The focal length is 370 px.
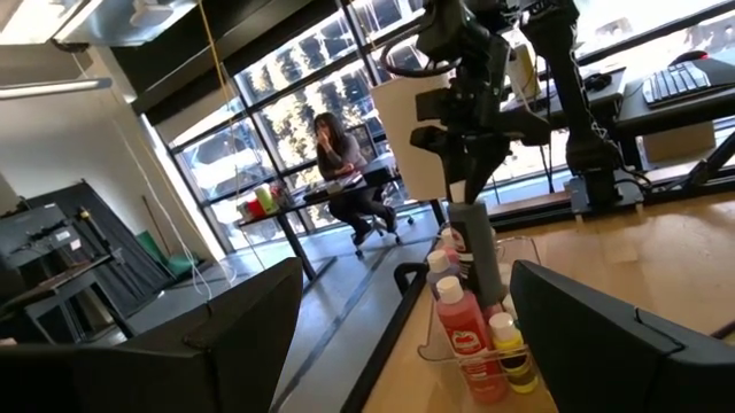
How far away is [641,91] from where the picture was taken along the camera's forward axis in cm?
118.3

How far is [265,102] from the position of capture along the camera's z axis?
4006 millimetres

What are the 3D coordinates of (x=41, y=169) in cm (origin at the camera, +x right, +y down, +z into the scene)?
(-356.8, -44.5, 398.9)

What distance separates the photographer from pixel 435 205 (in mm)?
2644

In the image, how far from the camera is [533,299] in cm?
9.3

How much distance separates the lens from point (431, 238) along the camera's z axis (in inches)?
124.89

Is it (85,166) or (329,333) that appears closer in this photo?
(329,333)

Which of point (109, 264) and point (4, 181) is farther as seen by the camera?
point (4, 181)

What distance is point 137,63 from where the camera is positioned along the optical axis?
4096mm

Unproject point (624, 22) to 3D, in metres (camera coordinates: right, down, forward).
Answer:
(1.879, -1.396, 2.731)

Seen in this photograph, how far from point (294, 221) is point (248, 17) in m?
2.217

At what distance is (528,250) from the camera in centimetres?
75.0

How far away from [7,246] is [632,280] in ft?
10.669

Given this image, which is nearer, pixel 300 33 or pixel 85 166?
pixel 300 33

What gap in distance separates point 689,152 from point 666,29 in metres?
0.970

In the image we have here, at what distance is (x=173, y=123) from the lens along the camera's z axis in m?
4.467

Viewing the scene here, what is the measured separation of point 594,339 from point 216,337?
0.070 meters
